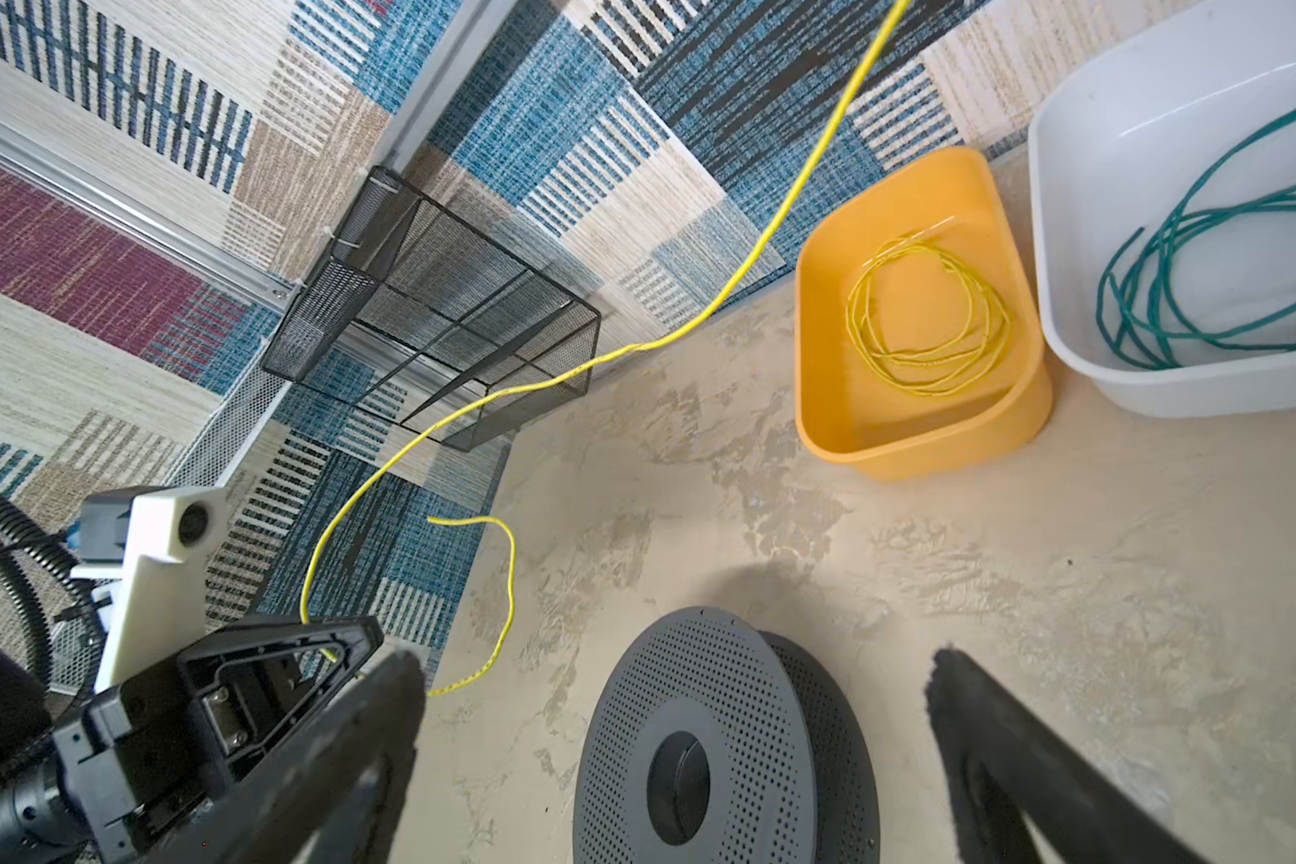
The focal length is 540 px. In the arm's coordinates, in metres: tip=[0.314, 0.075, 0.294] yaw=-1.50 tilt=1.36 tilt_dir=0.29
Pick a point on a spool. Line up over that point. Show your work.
Spool: at (707, 737)
Where the gripper would land: (1118, 852)
Offset right in the picture ≈ -0.178 m
Offset up in the picture ≈ 0.062 m
Picture right, in the arm's axes = (cos(yaw), sin(yaw)) = (cos(-1.50), sin(-1.50)) = (0.071, -0.997)
Picture up, in the arm's axes = (-sin(yaw), cos(yaw)) = (0.997, 0.071)
Move = offset right × picture right + offset up × picture up = -0.178 × (0.071, -0.997) + 0.062 × (0.997, 0.071) = (0.049, 0.182) m
Target = tip + move = (0.314, 0.075) + (0.049, 0.182) = (0.363, 0.257) m
Distance to move = √(0.049² + 0.182²) = 0.188 m
Already lined up (within 0.02 m)? 0.188 ≥ 0.02, so no
